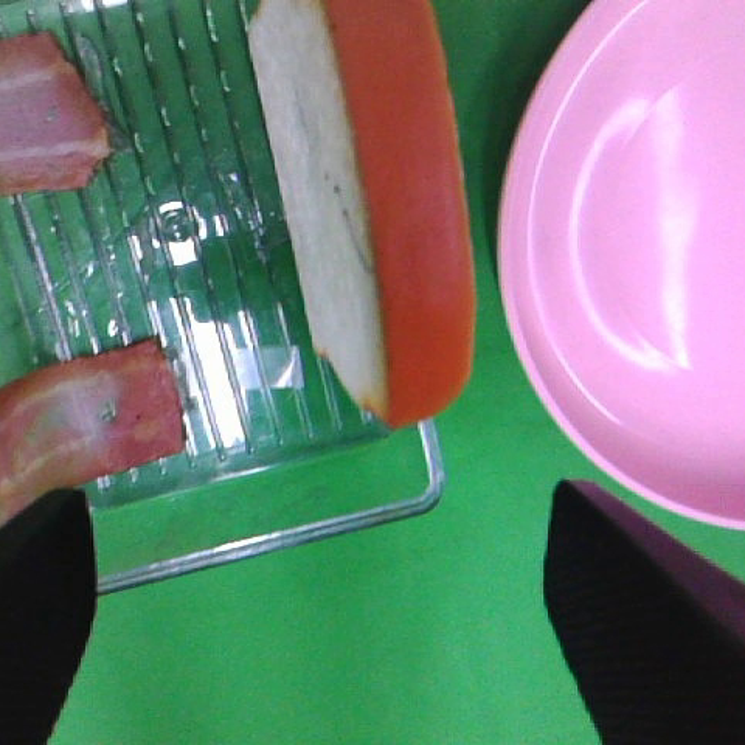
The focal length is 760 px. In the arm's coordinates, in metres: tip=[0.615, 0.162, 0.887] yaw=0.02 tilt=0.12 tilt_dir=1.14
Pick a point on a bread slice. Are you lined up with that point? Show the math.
Bread slice: pixel (391, 208)
Spot straight below the gripper: (287, 320)
Offset right in the picture ≈ 0.011 m
Offset up in the picture ≈ 0.051 m
Picture right, in the arm's axes = (cos(yaw), sin(yaw)) = (cos(0.02), sin(0.02)) = (1.000, 0.020)
Picture up, in the arm's axes = (-sin(yaw), cos(yaw)) = (-0.020, 1.000)
Move = offset right * picture right + offset up * picture up = 0.011 * (1.000, 0.020) + 0.051 * (-0.020, 1.000) = (0.010, 0.051) m
Target = tip + move = (0.615, 0.162) + (0.010, 0.051) = (0.625, 0.213) m
Length of the move = sqrt(0.010^2 + 0.051^2) = 0.052 m
Lined up (within 0.02 m)? 0.052 >= 0.02, so no
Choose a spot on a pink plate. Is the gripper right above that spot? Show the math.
Pink plate: pixel (660, 205)
Spot straight below the gripper: (287, 320)
Offset right in the picture ≈ 0.127 m
Offset up in the picture ≈ 0.041 m
Picture right, in the arm's axes = (cos(yaw), sin(yaw)) = (cos(0.02), sin(0.02)) = (1.000, 0.020)
Picture up, in the arm's axes = (-sin(yaw), cos(yaw)) = (-0.020, 1.000)
Move = offset right * picture right + offset up * picture up = 0.127 * (1.000, 0.020) + 0.041 * (-0.020, 1.000) = (0.126, 0.044) m
Target = tip + move = (0.615, 0.162) + (0.126, 0.044) = (0.741, 0.206) m
Length of the move = sqrt(0.126^2 + 0.044^2) = 0.133 m
Lined up (within 0.02 m)? 0.133 >= 0.02, so no
